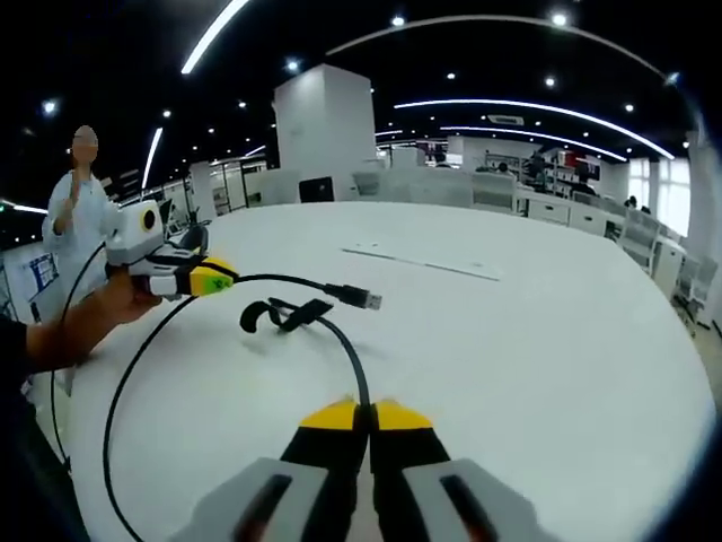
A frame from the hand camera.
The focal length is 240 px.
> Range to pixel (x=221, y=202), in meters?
Maybe 5.158 meters.
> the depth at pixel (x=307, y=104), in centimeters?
I'd say 229.4 centimeters.
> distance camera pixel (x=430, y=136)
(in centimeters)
It's about 534.7 centimeters away.
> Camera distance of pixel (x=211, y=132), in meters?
Looks like 3.571 meters.
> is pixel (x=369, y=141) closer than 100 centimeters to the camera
No.
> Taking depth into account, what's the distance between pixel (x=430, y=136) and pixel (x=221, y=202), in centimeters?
~587.0 centimeters
